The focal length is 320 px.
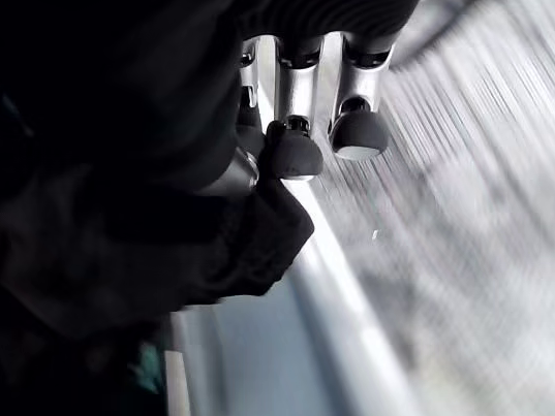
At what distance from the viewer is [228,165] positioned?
0.285 ft

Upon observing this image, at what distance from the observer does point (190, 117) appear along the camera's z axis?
61 millimetres

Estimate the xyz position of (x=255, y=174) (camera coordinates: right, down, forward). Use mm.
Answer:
(-7, -10, 102)

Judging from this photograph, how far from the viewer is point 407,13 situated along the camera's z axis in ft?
0.259

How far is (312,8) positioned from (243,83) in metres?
0.060

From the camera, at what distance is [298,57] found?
0.374 feet

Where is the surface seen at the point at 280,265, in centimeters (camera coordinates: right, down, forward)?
(0.1, 2.6, 14.7)

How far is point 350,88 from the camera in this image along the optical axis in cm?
12.3

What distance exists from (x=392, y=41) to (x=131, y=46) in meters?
0.077

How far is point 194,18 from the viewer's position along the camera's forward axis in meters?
0.050

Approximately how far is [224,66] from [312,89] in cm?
7.9

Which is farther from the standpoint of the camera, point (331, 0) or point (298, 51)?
point (298, 51)

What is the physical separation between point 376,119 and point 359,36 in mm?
46

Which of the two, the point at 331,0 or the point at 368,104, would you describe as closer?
the point at 331,0

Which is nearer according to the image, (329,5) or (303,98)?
(329,5)

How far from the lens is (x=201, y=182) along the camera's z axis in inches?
3.20

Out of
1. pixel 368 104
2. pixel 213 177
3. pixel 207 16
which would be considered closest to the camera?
pixel 207 16

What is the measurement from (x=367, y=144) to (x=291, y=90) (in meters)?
0.036

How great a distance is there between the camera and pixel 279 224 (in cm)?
13.8

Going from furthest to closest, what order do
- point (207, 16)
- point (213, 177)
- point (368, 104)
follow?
point (368, 104) > point (213, 177) > point (207, 16)

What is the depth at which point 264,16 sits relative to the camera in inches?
2.76

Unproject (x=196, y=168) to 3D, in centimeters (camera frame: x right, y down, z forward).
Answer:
(-1.9, -0.9, 7.5)
